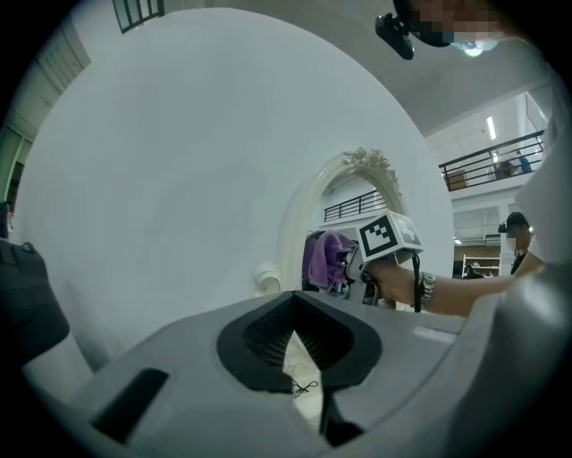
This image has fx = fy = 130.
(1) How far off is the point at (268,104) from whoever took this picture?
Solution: Depth: 293 millimetres.
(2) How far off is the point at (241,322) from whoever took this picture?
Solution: Depth: 62 millimetres.
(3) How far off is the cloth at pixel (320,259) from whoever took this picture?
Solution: Depth: 294 millimetres.
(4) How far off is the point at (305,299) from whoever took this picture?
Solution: Depth: 91 millimetres.
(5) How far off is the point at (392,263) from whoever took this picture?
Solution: Depth: 190 millimetres.
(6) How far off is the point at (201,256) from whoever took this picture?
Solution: Depth: 230 millimetres.
